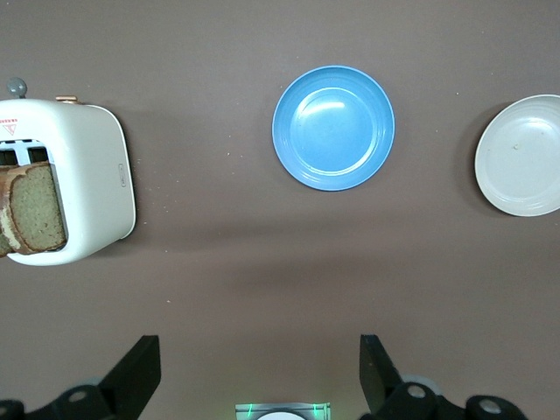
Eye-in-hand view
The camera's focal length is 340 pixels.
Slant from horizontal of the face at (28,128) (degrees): 5 deg
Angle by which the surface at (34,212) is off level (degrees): 89 deg
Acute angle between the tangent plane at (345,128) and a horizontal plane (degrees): 1 deg
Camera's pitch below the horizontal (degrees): 78 deg
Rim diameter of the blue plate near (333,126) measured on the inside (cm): 18 centimetres
